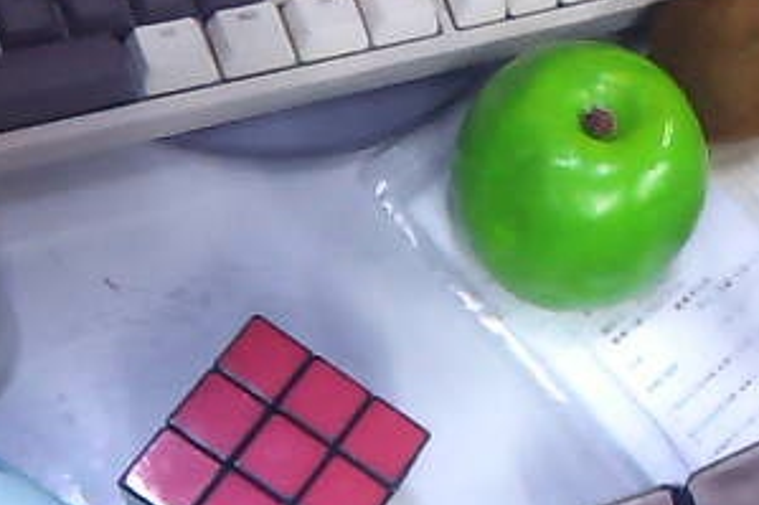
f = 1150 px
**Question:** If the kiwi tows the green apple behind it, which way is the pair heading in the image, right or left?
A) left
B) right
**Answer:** B

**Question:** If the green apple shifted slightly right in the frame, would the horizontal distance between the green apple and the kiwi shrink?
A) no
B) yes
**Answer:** B

